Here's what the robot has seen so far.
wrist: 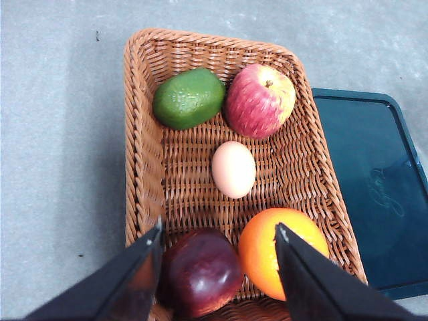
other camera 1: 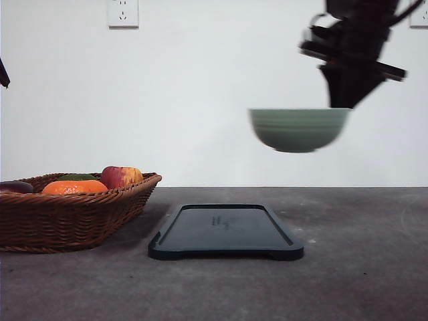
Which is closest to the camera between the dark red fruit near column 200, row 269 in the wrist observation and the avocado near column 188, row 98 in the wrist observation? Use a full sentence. Comparing the dark red fruit near column 200, row 269 in the wrist observation with the avocado near column 188, row 98 in the wrist observation, the nearer to the camera is the dark red fruit.
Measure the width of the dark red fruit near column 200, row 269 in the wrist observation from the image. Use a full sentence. The dark red fruit near column 200, row 269 in the wrist observation measures 7 cm across.
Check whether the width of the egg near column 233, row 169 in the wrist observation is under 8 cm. yes
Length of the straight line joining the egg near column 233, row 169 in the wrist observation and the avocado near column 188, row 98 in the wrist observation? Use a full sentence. The Euclidean distance from the egg near column 233, row 169 in the wrist observation to the avocado near column 188, row 98 in the wrist observation measures 8 cm.
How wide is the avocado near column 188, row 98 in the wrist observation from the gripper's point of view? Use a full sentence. Width-wise, the avocado near column 188, row 98 in the wrist observation comes in at 5 cm.
